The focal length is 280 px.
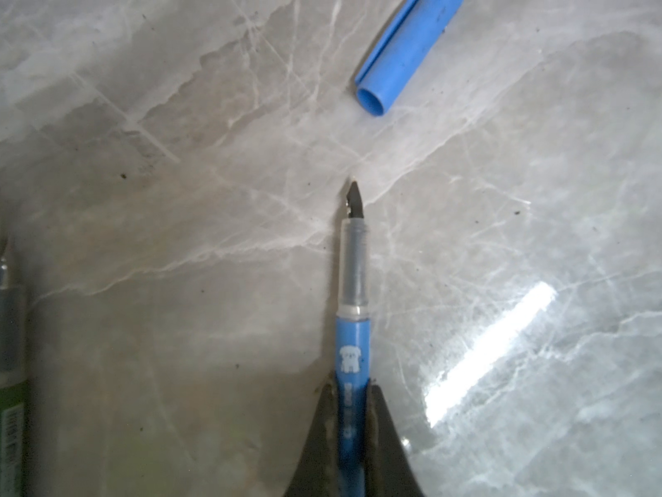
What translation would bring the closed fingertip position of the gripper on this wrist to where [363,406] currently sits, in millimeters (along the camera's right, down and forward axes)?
(5, -2, -4)

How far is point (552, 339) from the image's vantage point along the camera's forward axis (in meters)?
0.10

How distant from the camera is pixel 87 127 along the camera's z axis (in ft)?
0.36

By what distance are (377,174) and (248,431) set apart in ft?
0.32

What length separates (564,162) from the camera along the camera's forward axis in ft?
0.33

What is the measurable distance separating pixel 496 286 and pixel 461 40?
0.09 meters

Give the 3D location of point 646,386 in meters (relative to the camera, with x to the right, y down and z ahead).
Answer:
(0.115, 0.047, 0.094)

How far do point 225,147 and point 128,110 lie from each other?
3.9 cm

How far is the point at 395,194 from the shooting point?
103 mm

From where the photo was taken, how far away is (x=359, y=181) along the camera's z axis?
104mm

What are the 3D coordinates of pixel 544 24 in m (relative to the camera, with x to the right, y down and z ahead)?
(0.084, -0.082, 0.102)

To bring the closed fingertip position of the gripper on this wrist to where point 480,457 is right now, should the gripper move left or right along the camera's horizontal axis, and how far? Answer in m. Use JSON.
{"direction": "right", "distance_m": 0.047}

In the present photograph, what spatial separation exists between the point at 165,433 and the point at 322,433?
65 mm

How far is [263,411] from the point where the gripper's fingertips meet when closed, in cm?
3.1

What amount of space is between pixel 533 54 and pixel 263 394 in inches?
6.18

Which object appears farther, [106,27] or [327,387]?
[106,27]

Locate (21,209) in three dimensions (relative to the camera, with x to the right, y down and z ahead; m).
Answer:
(-0.112, -0.013, 0.110)

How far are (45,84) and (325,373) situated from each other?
14.5cm

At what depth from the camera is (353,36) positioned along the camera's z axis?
10.7 cm

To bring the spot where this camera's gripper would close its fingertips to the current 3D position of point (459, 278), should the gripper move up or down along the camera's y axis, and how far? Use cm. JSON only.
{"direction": "up", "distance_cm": 4.0}

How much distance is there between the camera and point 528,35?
0.10 meters

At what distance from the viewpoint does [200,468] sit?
0.10 metres

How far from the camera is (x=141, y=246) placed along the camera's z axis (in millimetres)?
107
